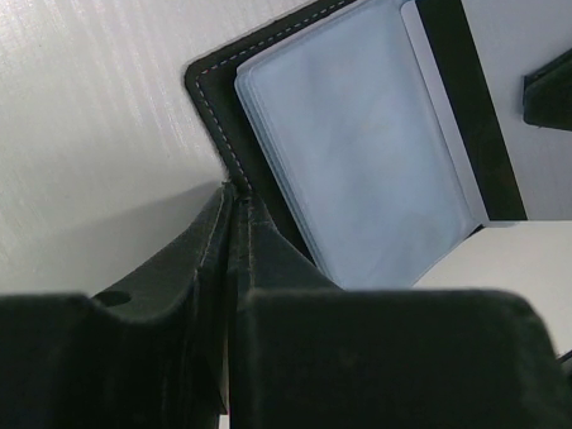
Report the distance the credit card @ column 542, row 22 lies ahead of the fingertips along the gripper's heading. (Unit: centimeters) 3.0 centimeters.
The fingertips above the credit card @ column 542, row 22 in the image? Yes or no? No.
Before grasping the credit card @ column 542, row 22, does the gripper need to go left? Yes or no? No.
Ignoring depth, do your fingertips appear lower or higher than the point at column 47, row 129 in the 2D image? Lower.
